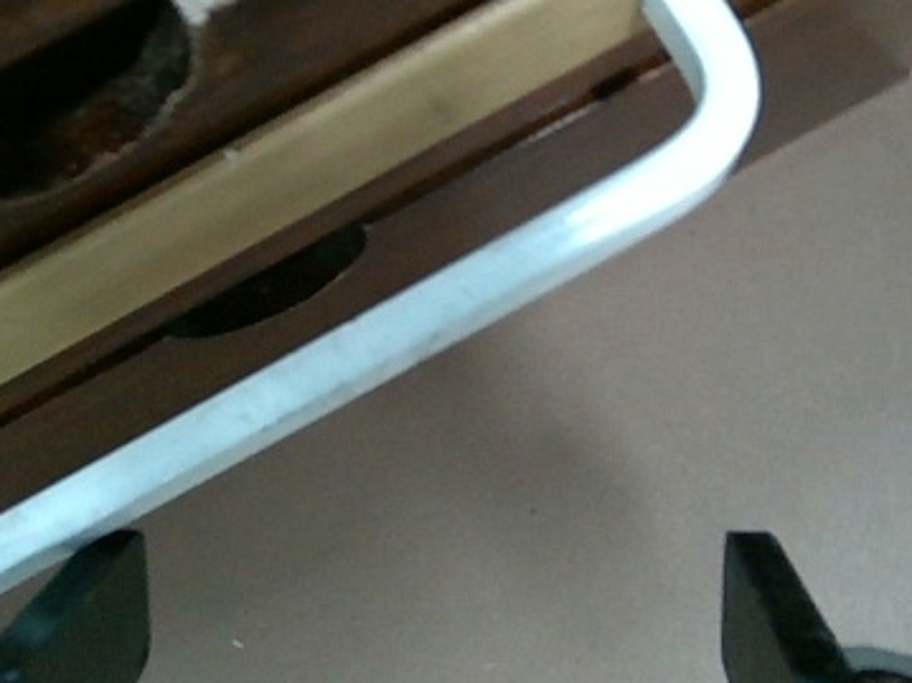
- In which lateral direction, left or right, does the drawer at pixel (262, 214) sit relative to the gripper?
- Left, no doubt.
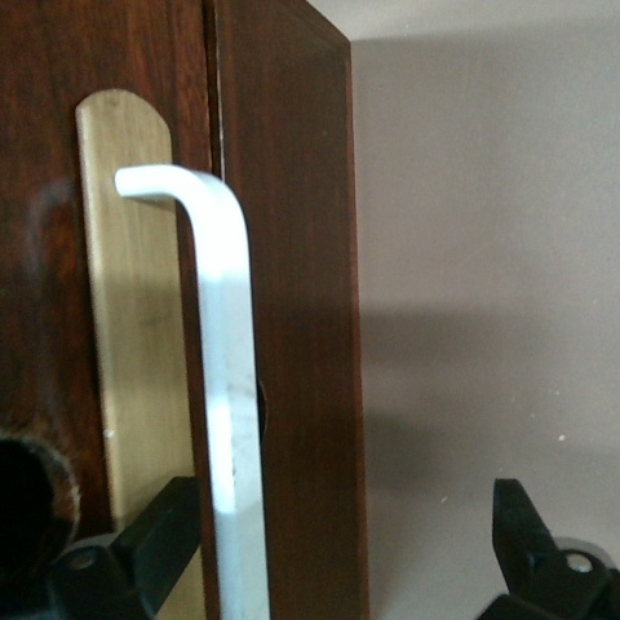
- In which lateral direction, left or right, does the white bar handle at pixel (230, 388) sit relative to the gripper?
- Left, no doubt.
